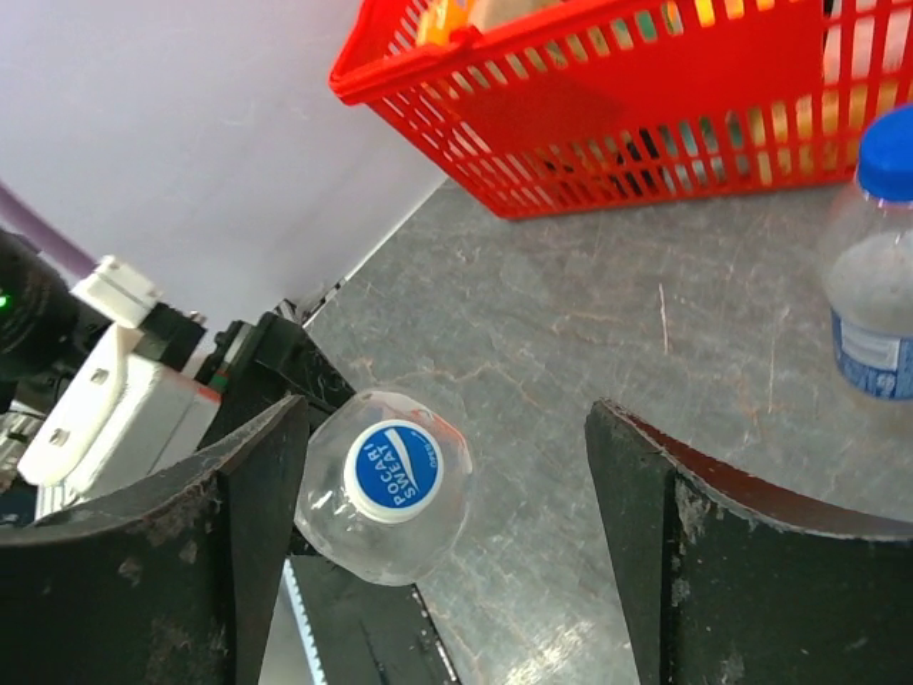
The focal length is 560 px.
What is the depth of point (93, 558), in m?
0.06
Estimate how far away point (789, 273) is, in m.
0.43
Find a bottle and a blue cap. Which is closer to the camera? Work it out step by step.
Bottle: at (381, 507), depth ≈ 16.3 cm
Blue cap: at (886, 150), depth ≈ 18.8 cm
Comparison: 16.3 < 18.8
Closer: bottle
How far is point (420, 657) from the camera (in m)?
0.45
